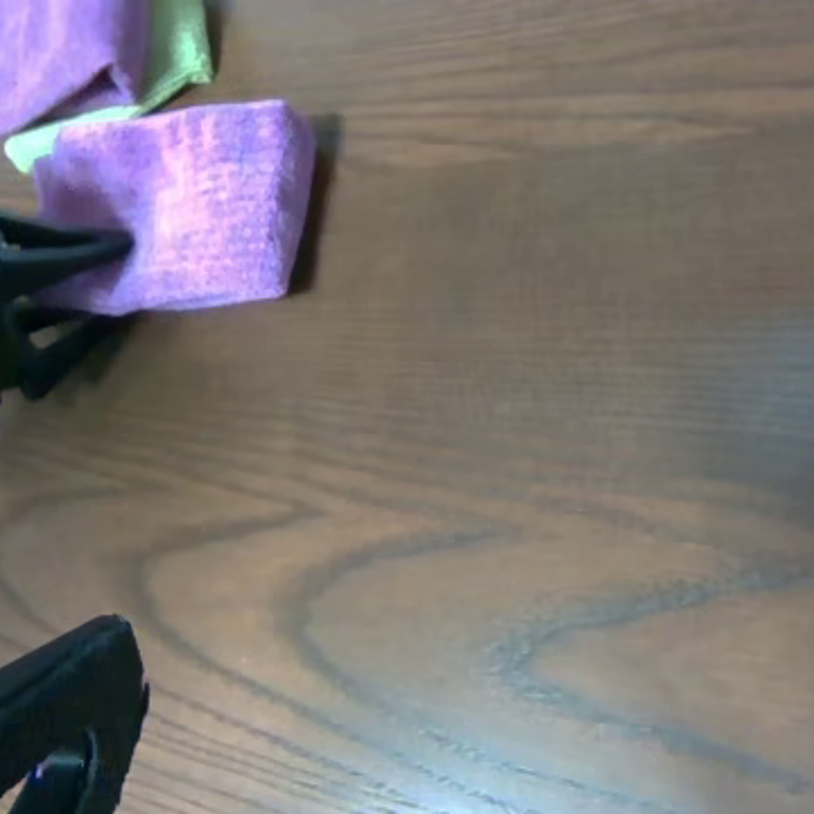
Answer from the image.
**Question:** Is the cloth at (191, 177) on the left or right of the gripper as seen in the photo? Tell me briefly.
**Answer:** Should be left.

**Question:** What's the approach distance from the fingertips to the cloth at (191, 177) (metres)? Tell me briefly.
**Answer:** Estimated 0.317 m.

